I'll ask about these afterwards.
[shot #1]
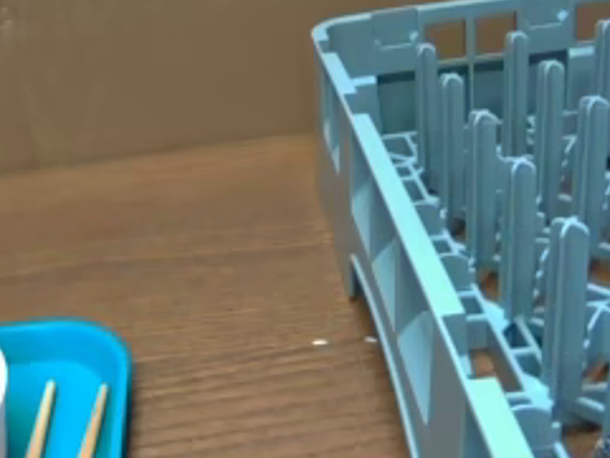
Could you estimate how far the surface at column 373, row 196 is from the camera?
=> approximately 351 mm
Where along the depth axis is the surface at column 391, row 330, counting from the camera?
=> approximately 326 mm
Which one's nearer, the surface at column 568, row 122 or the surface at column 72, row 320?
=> the surface at column 72, row 320
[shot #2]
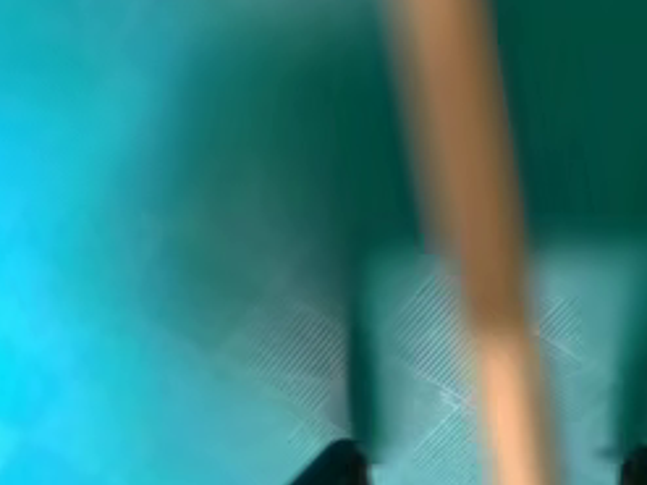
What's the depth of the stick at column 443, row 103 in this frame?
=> approximately 84 mm
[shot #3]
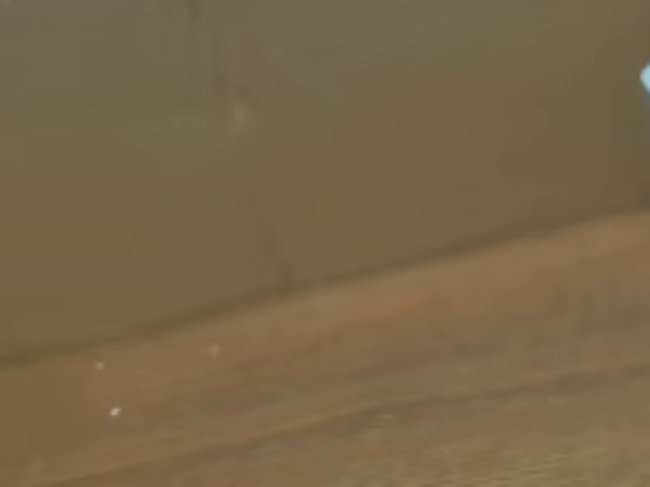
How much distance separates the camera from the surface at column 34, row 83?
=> approximately 615 mm
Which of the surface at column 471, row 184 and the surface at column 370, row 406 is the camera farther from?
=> the surface at column 471, row 184
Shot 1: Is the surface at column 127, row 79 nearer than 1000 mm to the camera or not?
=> yep
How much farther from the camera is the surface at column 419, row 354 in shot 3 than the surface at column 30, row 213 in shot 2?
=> 442 mm
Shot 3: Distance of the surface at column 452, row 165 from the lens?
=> approximately 613 mm
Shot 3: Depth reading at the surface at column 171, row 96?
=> approximately 612 mm
